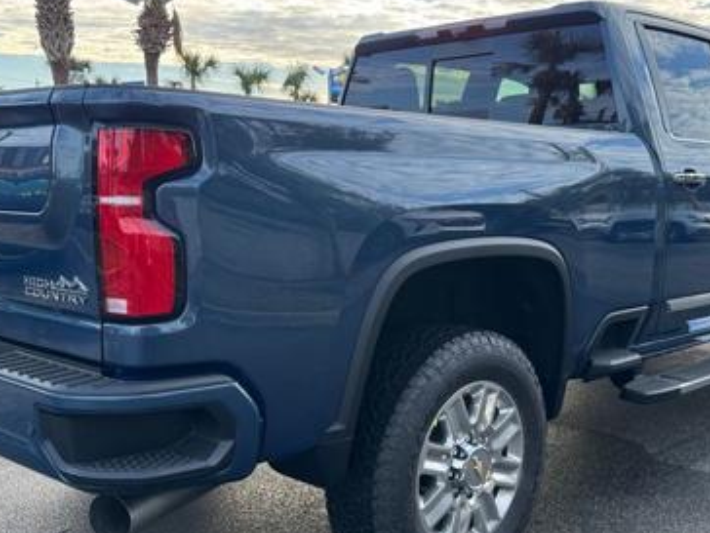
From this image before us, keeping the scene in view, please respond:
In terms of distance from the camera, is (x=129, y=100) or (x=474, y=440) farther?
(x=474, y=440)

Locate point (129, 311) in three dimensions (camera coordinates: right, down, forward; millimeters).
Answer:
(-539, 109, 2181)

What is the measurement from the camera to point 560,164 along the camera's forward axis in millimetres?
3155

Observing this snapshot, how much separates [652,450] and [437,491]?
77.4 inches

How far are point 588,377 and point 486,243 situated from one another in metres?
1.02

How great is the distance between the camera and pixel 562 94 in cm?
386

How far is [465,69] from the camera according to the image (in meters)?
4.29

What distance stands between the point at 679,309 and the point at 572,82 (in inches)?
42.7

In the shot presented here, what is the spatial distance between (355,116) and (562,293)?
44.4 inches

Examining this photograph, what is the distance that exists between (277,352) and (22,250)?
75 cm

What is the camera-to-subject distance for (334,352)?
97.1 inches

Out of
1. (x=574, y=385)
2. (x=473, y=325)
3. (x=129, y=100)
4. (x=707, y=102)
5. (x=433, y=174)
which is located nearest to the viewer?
(x=129, y=100)

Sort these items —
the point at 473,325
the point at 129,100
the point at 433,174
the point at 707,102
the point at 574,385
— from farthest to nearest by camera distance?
the point at 574,385, the point at 707,102, the point at 473,325, the point at 433,174, the point at 129,100

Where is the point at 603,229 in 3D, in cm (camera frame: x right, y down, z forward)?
(93, -14, 331)

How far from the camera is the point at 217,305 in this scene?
2.22 metres

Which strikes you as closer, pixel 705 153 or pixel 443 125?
pixel 443 125

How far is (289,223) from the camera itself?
2.32m

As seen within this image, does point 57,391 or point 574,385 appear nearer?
point 57,391

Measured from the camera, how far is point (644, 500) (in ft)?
12.2

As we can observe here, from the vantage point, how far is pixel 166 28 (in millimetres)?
22224

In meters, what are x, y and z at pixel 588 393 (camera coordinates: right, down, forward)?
(1.44, 0.78, 5.41)

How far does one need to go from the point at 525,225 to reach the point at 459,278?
290 millimetres

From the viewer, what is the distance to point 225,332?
7.36 ft
